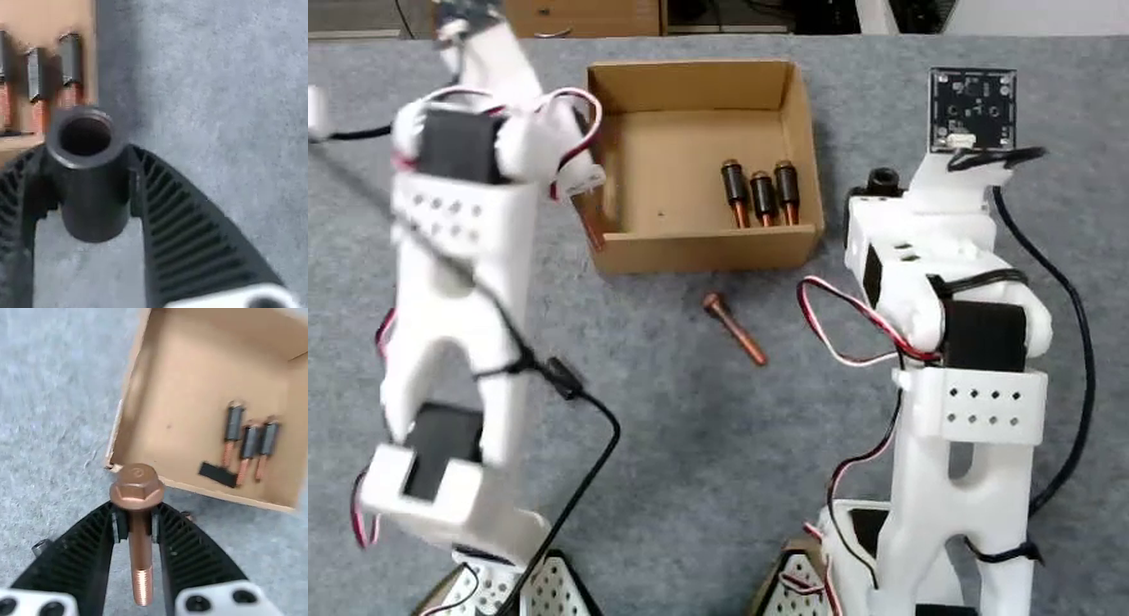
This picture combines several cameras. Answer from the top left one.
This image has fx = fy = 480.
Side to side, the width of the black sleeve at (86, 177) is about 0.7 inches.
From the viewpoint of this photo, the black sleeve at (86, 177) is 4.5 inches away.
